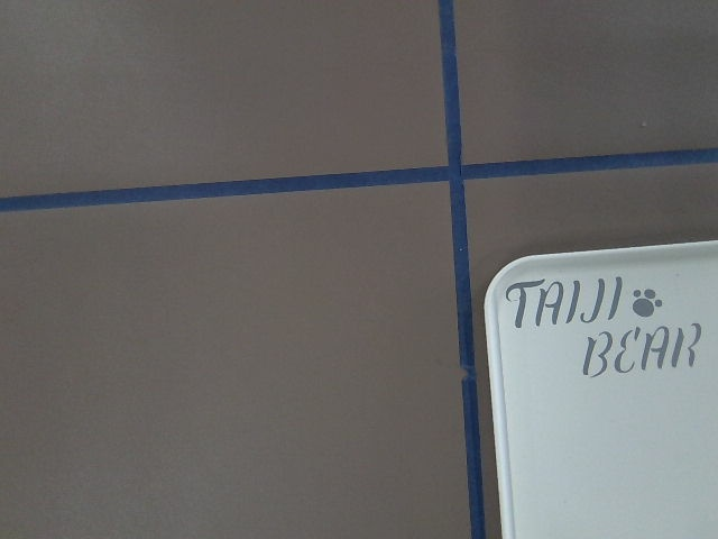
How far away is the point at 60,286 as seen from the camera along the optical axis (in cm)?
36.0

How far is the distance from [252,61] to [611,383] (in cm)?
32.6

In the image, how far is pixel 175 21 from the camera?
1.162 ft

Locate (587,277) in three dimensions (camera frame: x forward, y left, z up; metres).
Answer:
(0.351, -0.153, -0.004)

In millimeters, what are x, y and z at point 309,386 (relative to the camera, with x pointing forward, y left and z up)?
(358, 35, -78)

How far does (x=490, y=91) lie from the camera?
0.352m

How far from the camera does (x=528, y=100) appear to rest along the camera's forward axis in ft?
1.153

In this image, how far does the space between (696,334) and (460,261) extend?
0.166 meters

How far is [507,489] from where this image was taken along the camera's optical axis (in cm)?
35.0

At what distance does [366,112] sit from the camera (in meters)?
0.353

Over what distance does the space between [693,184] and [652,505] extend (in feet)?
0.719

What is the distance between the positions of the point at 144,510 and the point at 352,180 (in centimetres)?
27.0

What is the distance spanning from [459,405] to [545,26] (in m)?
0.263

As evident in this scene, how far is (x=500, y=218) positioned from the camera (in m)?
0.354

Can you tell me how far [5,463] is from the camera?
1.191ft

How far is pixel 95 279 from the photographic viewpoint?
0.359 metres

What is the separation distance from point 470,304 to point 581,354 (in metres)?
0.082

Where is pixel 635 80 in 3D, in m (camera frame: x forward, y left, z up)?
(0.350, -0.186, 0.129)
